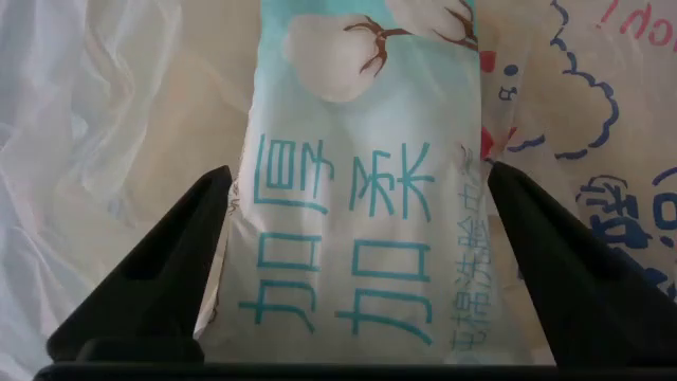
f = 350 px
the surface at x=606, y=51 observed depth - 0.168 metres
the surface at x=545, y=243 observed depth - 0.088 metres
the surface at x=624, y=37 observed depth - 0.163 metres
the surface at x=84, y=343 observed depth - 0.062 metres
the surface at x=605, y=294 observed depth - 0.071 metres
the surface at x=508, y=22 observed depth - 0.191 metres
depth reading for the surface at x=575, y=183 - 0.166 metres
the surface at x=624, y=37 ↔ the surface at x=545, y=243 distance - 0.142 metres
